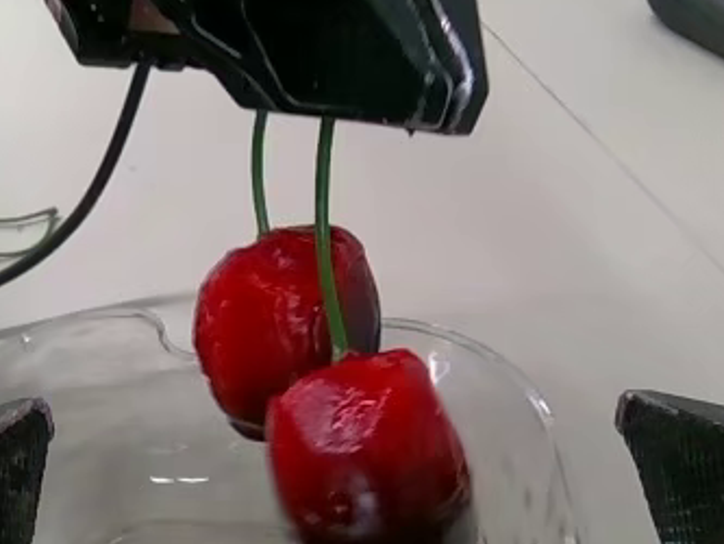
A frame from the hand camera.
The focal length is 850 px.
- Where along the depth axis is the surface at (x=151, y=534), counting from the camera? Tell me briefly.
- 0.258m.
- Who's closer to the camera, the surface at (x=281, y=405) or the surface at (x=594, y=157)? Tell me briefly.
- Going with the surface at (x=281, y=405).
- Range to the surface at (x=685, y=55)? Answer in a sentence.
- I'd estimate 0.514m.
- At what distance from the camera does the surface at (x=353, y=523) appear? Answer in a sentence.
- It's 0.076m away.
